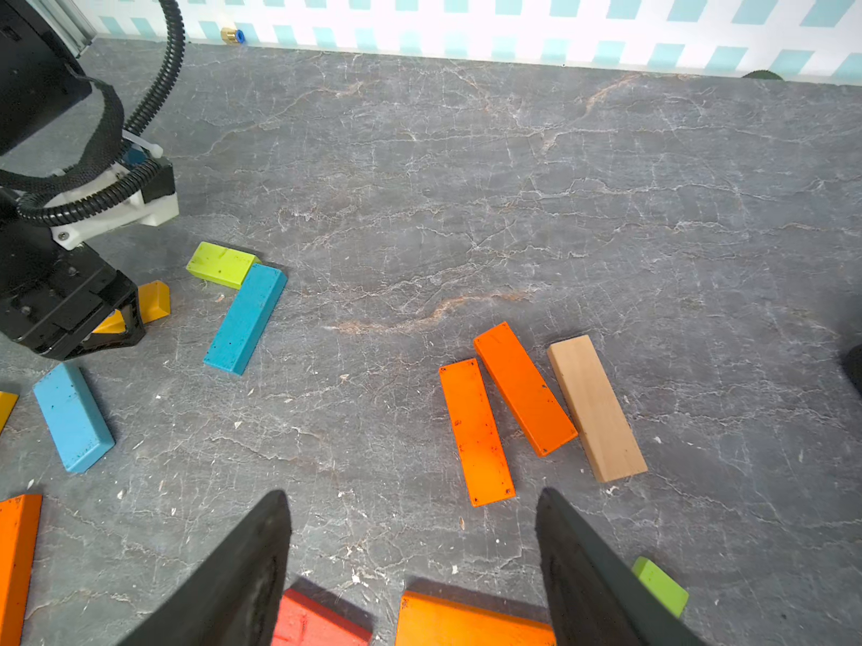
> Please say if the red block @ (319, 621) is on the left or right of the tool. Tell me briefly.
My answer: left.
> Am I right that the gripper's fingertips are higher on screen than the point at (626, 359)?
No.
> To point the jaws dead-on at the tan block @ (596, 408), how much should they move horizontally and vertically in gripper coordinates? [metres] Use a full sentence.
It's 0.13 m to the right and 0.08 m down in the gripper's frame.
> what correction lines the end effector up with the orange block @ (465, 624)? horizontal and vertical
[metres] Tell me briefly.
That's 0.03 m to the right and 0.16 m down.
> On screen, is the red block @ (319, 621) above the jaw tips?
No.
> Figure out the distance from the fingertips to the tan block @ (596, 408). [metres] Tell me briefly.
The fingertips are 0.20 m from the tan block @ (596, 408).
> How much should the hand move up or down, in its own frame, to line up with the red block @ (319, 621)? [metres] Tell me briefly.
It's 0.16 m down.
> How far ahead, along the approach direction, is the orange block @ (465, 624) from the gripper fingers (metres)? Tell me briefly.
Approximately 0.05 m.
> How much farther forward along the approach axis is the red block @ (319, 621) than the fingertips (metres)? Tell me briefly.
Still 0.05 m.
